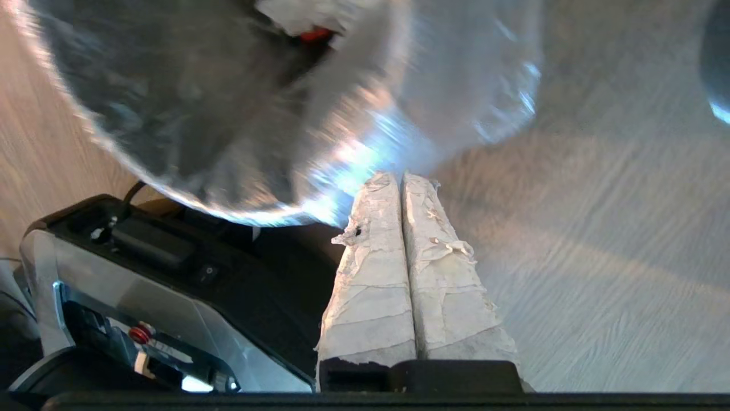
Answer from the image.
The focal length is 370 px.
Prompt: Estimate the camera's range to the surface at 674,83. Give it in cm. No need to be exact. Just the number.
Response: 35

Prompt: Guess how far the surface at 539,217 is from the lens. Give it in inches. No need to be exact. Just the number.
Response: 18

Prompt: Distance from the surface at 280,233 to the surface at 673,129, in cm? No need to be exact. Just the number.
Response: 52

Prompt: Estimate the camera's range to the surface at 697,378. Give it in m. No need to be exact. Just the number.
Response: 0.52

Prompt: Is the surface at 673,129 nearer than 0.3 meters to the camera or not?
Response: No.

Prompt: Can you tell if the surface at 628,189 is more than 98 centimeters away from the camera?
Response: No.

